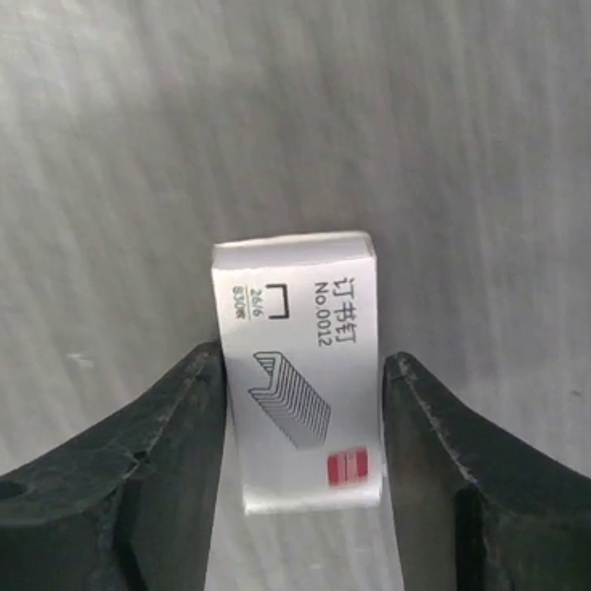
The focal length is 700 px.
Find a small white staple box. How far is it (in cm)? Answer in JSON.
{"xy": [299, 368], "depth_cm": 14.0}
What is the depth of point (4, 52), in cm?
12.0
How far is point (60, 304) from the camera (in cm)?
14.0
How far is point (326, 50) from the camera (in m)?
0.13
